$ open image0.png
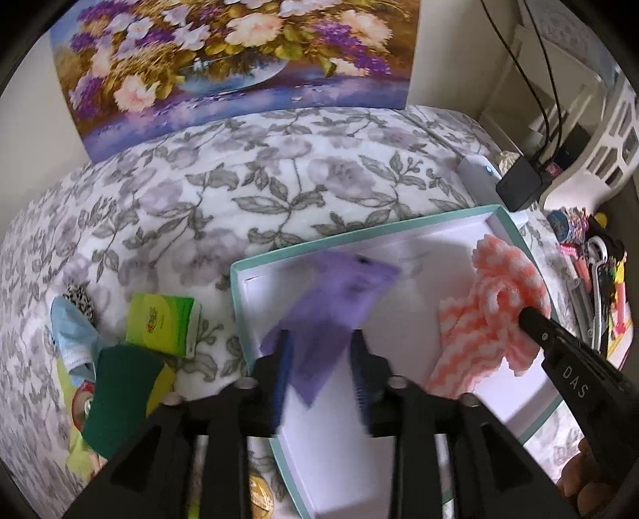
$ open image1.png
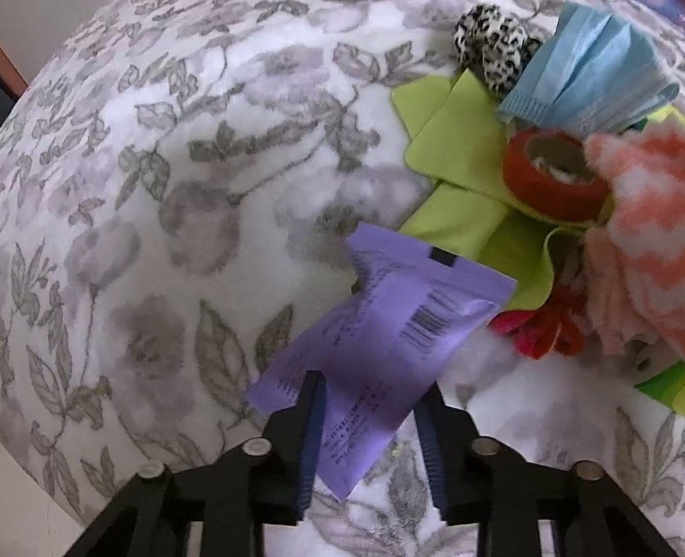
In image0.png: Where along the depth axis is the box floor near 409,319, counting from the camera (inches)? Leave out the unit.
7.6
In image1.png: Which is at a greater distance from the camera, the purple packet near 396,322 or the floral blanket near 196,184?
floral blanket
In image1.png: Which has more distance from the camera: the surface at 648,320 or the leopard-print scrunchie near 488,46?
leopard-print scrunchie near 488,46
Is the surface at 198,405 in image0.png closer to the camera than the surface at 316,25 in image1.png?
yes
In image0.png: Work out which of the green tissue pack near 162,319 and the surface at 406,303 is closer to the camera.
green tissue pack near 162,319
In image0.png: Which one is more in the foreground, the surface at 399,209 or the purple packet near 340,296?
purple packet near 340,296
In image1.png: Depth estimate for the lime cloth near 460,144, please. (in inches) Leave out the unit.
6.4
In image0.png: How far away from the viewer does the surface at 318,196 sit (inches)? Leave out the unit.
9.6
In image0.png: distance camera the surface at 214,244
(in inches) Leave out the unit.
8.6
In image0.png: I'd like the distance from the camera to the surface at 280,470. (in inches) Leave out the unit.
4.7
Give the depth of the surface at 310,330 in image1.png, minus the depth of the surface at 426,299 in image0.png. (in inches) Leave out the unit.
-2.8
